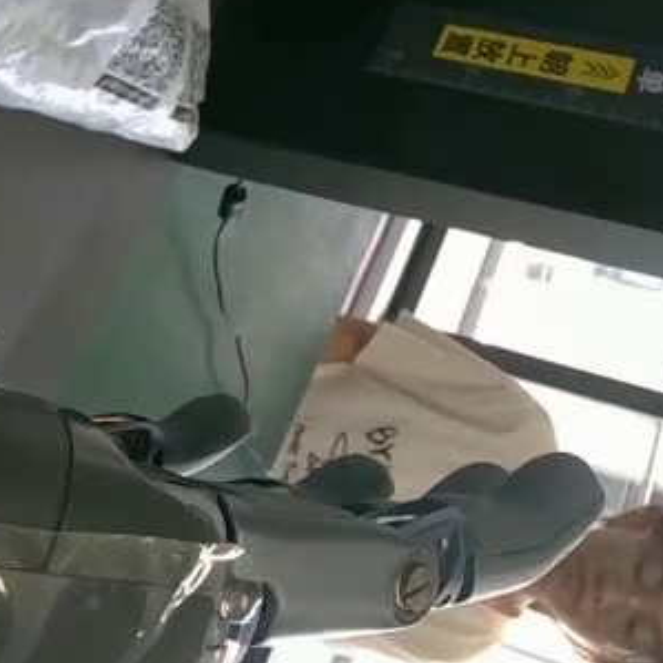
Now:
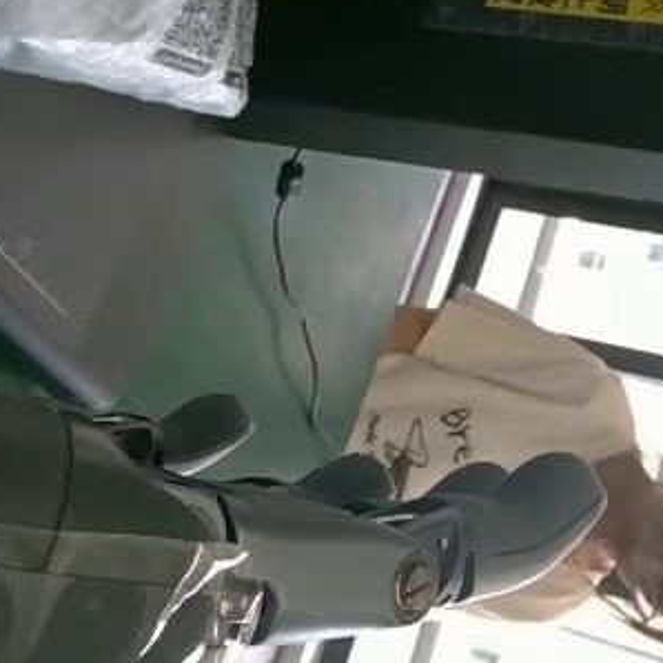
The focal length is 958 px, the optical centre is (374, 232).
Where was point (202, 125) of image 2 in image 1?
[149, 152]
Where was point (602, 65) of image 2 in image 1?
[538, 124]
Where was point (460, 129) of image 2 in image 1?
[401, 177]
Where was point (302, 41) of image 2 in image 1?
[251, 74]
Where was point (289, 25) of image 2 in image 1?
[239, 57]
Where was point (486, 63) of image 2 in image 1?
[428, 112]
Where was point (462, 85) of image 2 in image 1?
[403, 132]
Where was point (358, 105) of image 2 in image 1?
[300, 144]
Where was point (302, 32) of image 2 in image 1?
[252, 65]
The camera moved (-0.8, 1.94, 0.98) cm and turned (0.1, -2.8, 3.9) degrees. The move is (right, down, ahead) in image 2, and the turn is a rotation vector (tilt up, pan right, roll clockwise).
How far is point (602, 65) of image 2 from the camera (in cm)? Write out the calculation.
Same point in image 1: (538, 124)
Lens distortion: small
Corrected for the turn = (538, 124) rotated by (-0.1, 2.8, -3.9) degrees = (579, 112)
Disparity in y = 112 - 65 = 47 px
Pixels from centre = 112 - 232 = -120 px
Depth = (focal length * move down - pixels from centre * move ahead) / disparity = (958 * 1.94 - (-120) * 0.98) / 47 = (1858.52 - (-117.6)) / 47 = 1976.12 / 47 = 42.0 cm
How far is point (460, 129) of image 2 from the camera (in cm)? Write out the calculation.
Same point in image 1: (401, 177)
Lens distortion: small
Corrected for the turn = (401, 177) rotated by (-0.1, 2.8, -3.9) degrees = (444, 175)
Disparity in y = 175 - 129 = 46 px
Pixels from centre = 175 - 232 = -57 px
Depth = (focal length * move down - pixels from centre * move ahead) / disparity = (958 * 1.94 - (-57) * 0.98) / 46 = (1858.52 - (-55.86)) / 46 = 1914.38 / 46 = 41.6 cm
